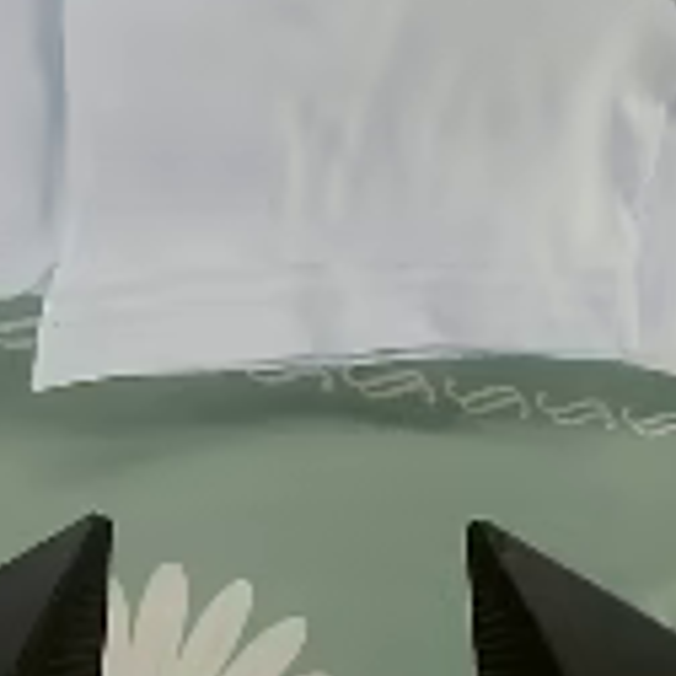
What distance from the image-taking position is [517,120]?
36.7cm

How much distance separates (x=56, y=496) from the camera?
0.305m

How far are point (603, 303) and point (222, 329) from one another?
12.8 cm

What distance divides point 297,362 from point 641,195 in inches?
5.01

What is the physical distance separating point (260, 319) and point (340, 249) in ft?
0.098

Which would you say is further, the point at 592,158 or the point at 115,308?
the point at 592,158

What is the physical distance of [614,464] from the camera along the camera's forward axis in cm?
39.8

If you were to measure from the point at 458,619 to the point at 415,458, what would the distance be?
5.1 centimetres

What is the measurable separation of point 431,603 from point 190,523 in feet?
0.268

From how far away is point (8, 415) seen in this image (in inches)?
11.70

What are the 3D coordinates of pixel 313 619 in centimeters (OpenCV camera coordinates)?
(-0.6, 7.6, 34.5)

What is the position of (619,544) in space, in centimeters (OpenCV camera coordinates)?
(8.8, 6.5, 40.3)

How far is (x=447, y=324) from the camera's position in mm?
361

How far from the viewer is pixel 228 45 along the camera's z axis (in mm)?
319

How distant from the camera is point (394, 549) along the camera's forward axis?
35.7cm

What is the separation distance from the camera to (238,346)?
32.7 cm

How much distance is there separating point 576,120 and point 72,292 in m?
0.161

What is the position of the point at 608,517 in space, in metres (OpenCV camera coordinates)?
(0.084, 0.056, 0.399)

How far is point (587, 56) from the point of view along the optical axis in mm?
378

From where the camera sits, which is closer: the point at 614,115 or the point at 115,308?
the point at 115,308
